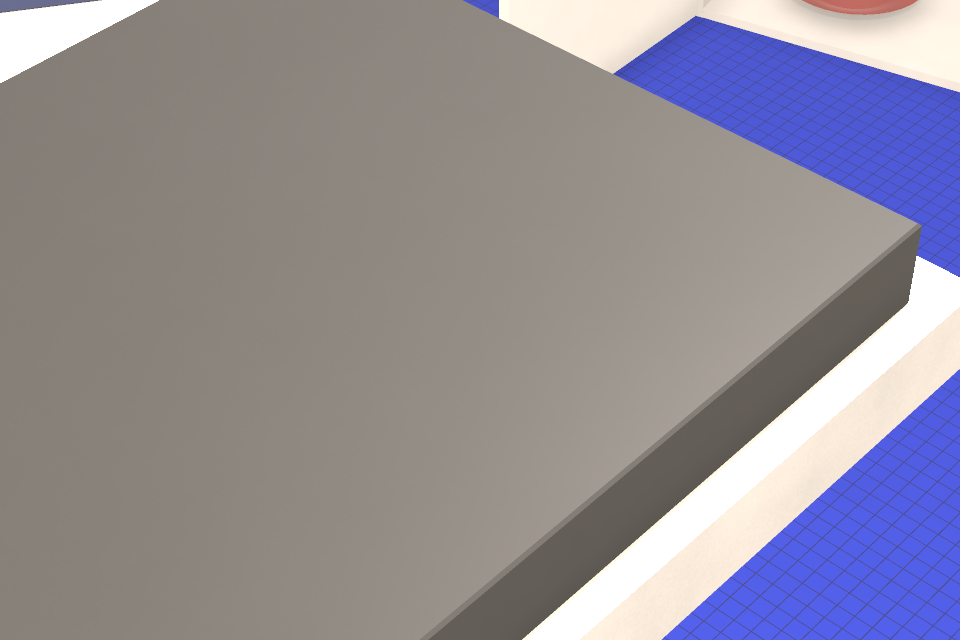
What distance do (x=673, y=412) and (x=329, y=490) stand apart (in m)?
0.075

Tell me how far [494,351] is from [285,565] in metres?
0.075

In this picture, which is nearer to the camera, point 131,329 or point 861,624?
point 131,329

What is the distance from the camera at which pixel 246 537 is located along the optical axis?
38.8 centimetres

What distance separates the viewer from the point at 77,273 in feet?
1.479

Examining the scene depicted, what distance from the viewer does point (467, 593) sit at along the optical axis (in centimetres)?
37.7

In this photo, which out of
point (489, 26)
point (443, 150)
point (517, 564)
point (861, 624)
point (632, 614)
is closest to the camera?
point (517, 564)

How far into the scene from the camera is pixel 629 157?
0.482 metres

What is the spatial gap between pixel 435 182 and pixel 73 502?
128mm

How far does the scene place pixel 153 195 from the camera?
0.473 metres

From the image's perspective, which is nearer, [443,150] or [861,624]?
[443,150]

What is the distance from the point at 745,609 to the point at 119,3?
3.608 ft

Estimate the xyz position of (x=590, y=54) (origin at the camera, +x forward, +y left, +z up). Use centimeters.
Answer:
(210.4, -12.0, 28.7)

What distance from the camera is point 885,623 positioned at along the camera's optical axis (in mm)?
1571

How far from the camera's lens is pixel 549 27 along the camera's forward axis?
6.620 feet

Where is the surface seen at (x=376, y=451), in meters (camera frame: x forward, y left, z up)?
(0.406, 0.022, -0.027)

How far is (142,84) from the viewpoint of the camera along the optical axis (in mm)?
508

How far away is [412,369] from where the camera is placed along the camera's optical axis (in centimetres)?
42.5

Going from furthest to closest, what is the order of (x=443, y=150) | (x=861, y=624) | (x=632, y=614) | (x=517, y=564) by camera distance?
(x=861, y=624), (x=443, y=150), (x=632, y=614), (x=517, y=564)

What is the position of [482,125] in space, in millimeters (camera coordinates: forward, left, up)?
(493, -1, 49)

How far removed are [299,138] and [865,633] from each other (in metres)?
1.170
